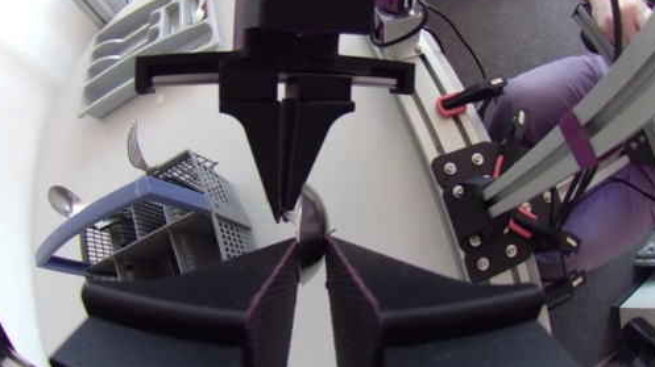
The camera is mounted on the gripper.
[request] depth of the surface at (477, 49) relative to the surface at (506, 142), how much more
Roughly is fine.
[reply] 92 centimeters
[request] the camera and the grey plastic organizer tray at (140, 41) more than 30 centimeters apart? (Y/N)
[reply] Y
[request] How far into the scene is the surface at (526, 216), counting from the camera? Roughly is fine.
[reply] 29 centimeters
[request] i need the depth for the blue handle at (146, 190)
Roughly is fine.
[reply] 20 centimeters
